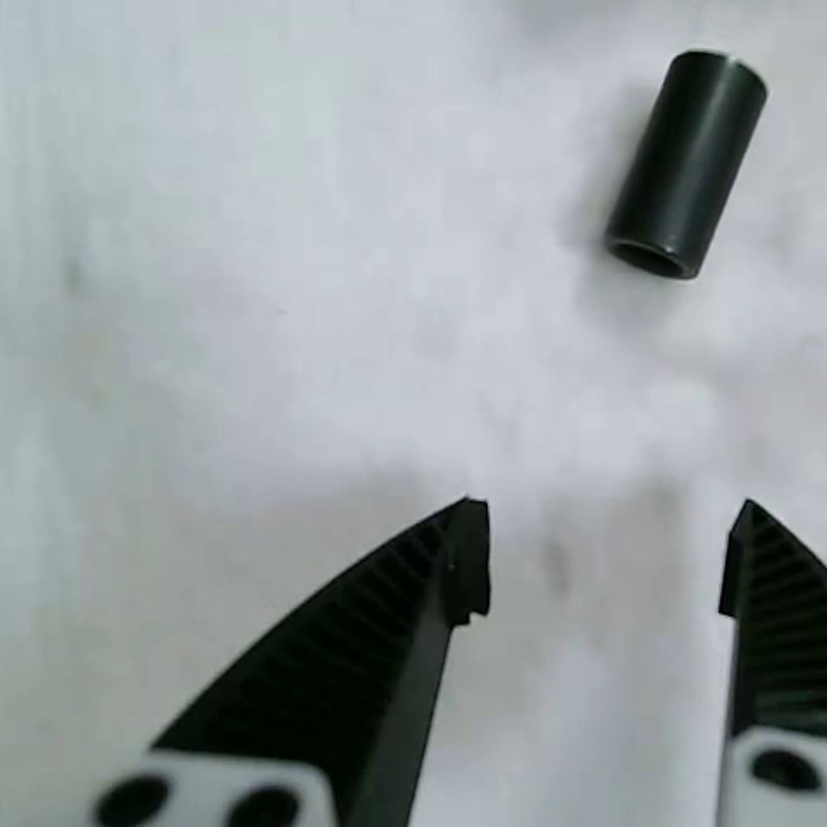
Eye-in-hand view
the black sleeve measured width: 0.017 m
camera range to the black sleeve: 0.129 m
